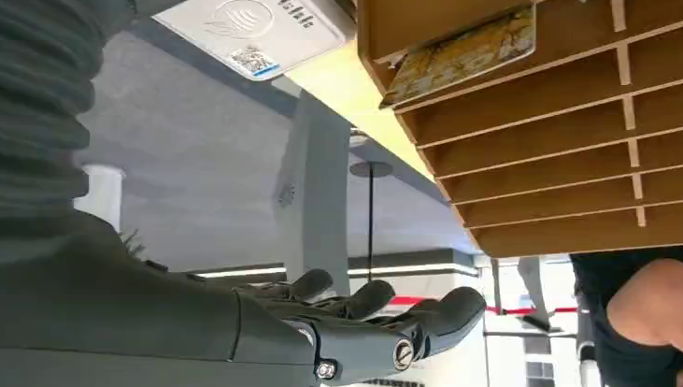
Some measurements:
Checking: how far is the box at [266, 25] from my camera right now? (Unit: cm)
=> 22 centimetres
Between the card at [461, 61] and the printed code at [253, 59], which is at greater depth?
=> the printed code
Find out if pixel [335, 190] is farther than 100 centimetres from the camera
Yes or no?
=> yes
